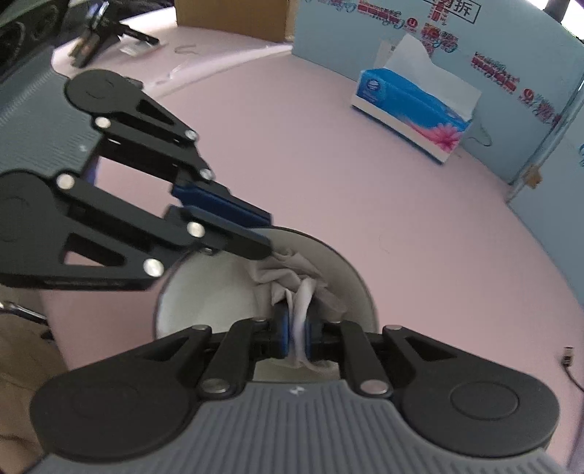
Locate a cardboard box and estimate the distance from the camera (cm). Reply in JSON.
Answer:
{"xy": [233, 14], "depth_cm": 48.0}

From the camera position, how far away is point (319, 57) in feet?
1.400

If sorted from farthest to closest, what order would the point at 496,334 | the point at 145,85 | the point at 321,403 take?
the point at 145,85
the point at 496,334
the point at 321,403

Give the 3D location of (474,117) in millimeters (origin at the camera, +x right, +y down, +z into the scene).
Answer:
(274, -189, 313)

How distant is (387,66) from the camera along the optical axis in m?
0.313

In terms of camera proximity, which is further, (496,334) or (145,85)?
(145,85)

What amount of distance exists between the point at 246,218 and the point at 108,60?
0.633 metres

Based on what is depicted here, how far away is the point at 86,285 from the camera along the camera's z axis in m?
0.079

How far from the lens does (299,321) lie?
114 mm

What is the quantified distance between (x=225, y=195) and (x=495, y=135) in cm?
40.2

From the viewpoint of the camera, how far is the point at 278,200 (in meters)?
0.238

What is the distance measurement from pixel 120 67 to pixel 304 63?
0.381 m

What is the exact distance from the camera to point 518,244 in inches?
10.33

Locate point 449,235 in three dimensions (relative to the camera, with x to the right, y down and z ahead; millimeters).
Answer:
(160, -6, 248)

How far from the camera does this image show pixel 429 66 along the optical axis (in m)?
0.296

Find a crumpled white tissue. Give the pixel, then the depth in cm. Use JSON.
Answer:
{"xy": [281, 269], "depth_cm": 14.9}

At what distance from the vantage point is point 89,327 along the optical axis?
0.497 feet

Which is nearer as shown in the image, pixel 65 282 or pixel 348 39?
pixel 65 282

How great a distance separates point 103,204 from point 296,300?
0.096 meters
